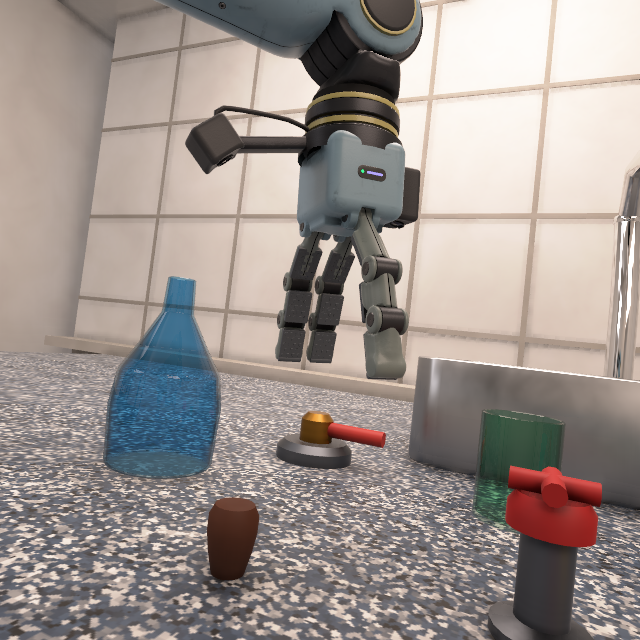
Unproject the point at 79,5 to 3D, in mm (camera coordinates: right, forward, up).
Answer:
(-1080, 2181, 1412)

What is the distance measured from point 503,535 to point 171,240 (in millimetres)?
1844

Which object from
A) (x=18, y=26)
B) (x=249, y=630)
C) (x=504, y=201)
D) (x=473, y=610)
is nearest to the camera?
(x=249, y=630)

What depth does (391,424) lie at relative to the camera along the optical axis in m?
0.942

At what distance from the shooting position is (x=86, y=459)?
48.2 centimetres

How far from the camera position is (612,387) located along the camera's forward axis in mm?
545

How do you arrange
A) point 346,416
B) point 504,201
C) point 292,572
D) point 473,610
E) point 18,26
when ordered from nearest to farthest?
point 473,610
point 292,572
point 346,416
point 504,201
point 18,26

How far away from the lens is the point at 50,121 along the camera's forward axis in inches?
85.90

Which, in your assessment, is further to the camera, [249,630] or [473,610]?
[473,610]

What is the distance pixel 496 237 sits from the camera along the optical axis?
149.1cm

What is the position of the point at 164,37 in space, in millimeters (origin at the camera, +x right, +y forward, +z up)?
(-679, 2121, 1233)

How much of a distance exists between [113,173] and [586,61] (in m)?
1.865

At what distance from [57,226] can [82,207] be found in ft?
0.564

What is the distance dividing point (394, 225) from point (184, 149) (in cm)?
189.7

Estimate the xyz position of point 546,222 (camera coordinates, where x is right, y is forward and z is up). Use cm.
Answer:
(67.1, 143.8, 28.9)

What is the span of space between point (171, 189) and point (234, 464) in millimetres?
1739

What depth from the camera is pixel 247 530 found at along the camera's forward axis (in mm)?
279

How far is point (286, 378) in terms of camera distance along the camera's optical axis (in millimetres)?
1580

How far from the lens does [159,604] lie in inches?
9.74

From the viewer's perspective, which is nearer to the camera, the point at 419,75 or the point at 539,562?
the point at 539,562

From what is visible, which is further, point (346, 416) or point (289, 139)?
point (346, 416)

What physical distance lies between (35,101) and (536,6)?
6.567 ft

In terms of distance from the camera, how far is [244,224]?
1866 mm
